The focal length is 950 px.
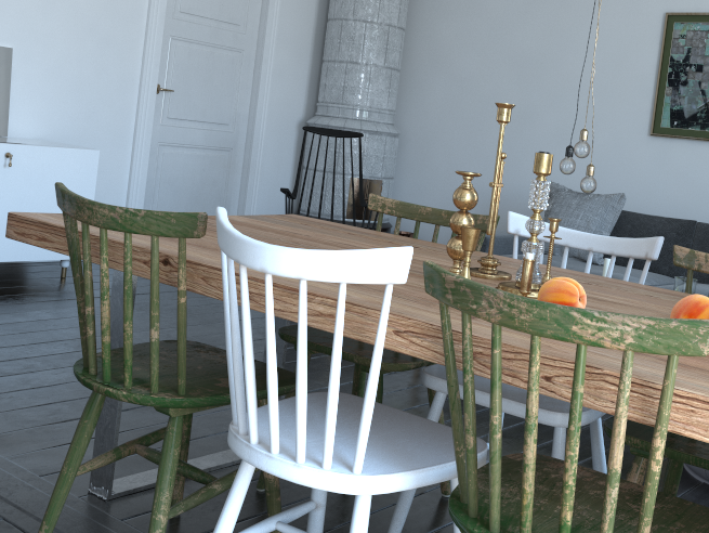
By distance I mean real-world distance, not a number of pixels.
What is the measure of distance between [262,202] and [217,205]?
41 centimetres

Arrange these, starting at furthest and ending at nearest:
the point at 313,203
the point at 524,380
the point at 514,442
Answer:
the point at 313,203 → the point at 514,442 → the point at 524,380

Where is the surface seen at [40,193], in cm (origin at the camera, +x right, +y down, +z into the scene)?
(-166, -39, 512)

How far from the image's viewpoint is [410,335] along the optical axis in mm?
1603

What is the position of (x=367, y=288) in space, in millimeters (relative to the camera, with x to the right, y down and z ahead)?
(26, 42, 1861)

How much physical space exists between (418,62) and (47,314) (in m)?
3.84

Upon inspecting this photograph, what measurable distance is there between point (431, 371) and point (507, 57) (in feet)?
15.8

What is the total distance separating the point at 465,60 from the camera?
23.1 feet

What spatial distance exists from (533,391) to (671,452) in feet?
2.53

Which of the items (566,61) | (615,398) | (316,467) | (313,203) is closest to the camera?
(615,398)

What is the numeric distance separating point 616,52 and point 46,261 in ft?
12.8

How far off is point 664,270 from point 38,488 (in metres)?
4.15

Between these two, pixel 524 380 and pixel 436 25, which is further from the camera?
pixel 436 25

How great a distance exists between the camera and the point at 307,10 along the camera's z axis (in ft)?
23.6

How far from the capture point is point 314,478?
65.5 inches

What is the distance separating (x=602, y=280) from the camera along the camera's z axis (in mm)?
2394

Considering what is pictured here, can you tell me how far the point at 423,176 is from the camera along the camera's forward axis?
24.0ft

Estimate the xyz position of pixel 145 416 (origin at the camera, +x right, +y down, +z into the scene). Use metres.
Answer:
(-0.68, 0.49, 3.24)

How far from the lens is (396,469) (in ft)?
5.57

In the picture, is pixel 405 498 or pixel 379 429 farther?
pixel 405 498

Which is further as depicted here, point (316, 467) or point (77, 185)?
point (77, 185)

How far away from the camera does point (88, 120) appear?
5899 mm

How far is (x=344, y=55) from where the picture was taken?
6.98m
